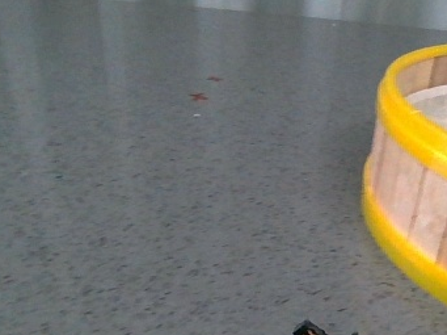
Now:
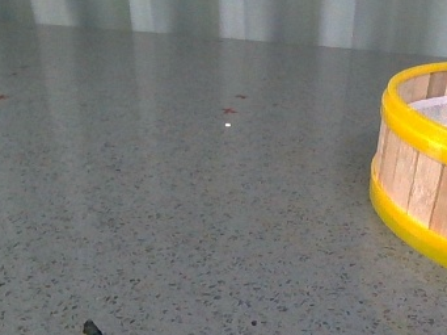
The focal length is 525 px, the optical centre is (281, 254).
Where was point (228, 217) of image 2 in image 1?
[189, 242]
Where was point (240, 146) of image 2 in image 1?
[210, 142]
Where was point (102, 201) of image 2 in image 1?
[35, 221]
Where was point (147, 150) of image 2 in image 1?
[98, 149]
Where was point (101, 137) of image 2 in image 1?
[45, 132]
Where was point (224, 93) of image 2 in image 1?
[195, 75]
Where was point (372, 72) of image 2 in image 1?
[363, 48]
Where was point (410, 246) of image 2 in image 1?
[413, 280]
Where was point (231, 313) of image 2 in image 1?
out of view
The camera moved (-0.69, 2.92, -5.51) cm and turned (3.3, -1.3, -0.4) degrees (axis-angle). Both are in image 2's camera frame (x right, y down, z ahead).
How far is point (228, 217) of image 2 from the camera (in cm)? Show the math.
Match in image 1: (189, 242)
Lens distortion: small
Corrected for the turn = (189, 242) rotated by (-3.3, 1.3, 0.4) degrees = (201, 272)
Disparity in y = 272 − 217 = 55 px
Pixels from centre = 272 − 254 = 18 px
Depth = (focal length × move down − pixels from centre × move ahead) ÷ disparity = (525 × 2.92 − 18 × (-5.51)) ÷ 55 = (1533 − (-99.18)) ÷ 55 = 1632.18 ÷ 55 = 29.7 cm
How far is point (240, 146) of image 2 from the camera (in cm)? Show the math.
Match in image 1: (210, 142)
Lens distortion: small
Corrected for the turn = (210, 142) rotated by (-3.3, 1.3, 0.4) degrees = (223, 173)
Disparity in y = 173 − 146 = 27 px
Pixels from centre = 173 − 254 = -81 px
Depth = (focal length × move down − pixels from centre × move ahead) ÷ disparity = (525 × 2.92 − (-81) × (-5.51)) ÷ 27 = (1533 − 446.31) ÷ 27 = 1086.69 ÷ 27 = 40.2 cm
